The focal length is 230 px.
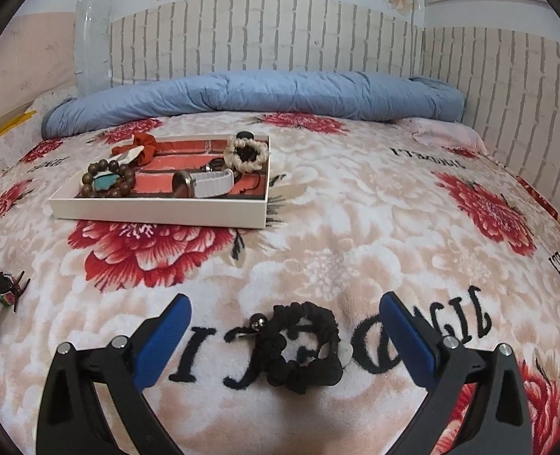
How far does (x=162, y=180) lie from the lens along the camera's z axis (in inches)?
12.30

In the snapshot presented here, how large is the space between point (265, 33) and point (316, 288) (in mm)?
1235

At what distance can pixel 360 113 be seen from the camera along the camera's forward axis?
2.389ft

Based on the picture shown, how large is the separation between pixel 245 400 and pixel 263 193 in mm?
239

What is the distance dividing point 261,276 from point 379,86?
85.2 centimetres

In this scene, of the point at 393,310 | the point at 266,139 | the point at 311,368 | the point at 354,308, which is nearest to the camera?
the point at 393,310

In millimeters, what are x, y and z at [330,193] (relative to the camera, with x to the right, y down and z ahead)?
(68, -46, 301)

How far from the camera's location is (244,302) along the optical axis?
172 millimetres

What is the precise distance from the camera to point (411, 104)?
26.37 inches

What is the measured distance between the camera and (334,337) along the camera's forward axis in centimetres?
14.1

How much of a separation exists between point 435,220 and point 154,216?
358 millimetres

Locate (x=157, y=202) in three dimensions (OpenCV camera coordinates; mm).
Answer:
(-129, -26, 216)

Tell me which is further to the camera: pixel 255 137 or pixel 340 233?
pixel 255 137

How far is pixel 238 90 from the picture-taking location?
69.1cm

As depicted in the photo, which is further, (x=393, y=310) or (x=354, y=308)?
(x=354, y=308)

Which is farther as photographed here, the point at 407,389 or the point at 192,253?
the point at 192,253

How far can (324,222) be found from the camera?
9.97 inches

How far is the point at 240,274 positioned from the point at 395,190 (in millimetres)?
270

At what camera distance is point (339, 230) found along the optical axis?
9.56 inches

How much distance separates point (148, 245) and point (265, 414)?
19.3 centimetres

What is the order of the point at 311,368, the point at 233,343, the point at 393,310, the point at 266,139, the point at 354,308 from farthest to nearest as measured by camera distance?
the point at 266,139 > the point at 354,308 > the point at 233,343 > the point at 311,368 > the point at 393,310

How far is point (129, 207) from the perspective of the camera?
0.22m

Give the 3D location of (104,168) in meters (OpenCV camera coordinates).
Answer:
(-0.271, -0.090, 0.270)
